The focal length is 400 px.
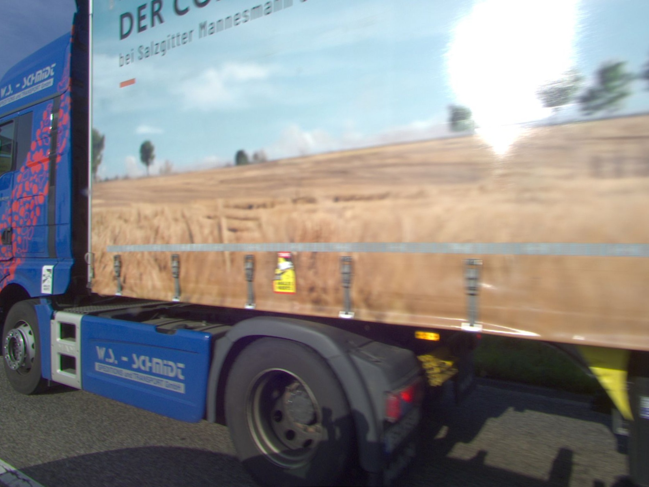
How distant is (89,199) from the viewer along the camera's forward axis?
11.3 feet

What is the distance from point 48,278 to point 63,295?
8.9 inches

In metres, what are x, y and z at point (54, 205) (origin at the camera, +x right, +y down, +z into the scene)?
(-2.59, -0.35, 3.91)

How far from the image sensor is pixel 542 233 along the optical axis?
6.64 ft

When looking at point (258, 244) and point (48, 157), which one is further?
point (48, 157)

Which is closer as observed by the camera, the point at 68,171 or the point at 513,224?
the point at 513,224

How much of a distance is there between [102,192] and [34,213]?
1420 mm

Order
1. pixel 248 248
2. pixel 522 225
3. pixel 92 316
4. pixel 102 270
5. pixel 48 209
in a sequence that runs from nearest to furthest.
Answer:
pixel 522 225 < pixel 248 248 < pixel 102 270 < pixel 92 316 < pixel 48 209

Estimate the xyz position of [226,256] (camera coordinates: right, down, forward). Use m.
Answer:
(-0.71, 0.09, 2.91)

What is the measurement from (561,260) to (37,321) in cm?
453

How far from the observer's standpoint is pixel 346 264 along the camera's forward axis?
2673 mm

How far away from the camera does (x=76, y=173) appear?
13.3 ft

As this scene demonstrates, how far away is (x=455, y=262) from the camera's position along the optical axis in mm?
2131

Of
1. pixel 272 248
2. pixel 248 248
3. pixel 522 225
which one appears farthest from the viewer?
pixel 272 248

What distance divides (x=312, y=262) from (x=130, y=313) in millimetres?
2103

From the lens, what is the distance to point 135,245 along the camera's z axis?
314cm

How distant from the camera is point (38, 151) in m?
4.21

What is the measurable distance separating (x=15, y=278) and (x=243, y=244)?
334 cm

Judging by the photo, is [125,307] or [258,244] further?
[125,307]

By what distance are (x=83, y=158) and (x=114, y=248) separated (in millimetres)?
1349

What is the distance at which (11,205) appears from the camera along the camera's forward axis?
174 inches

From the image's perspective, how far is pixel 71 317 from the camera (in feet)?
12.0

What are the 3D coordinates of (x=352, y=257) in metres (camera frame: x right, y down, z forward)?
(0.16, 0.08, 2.29)
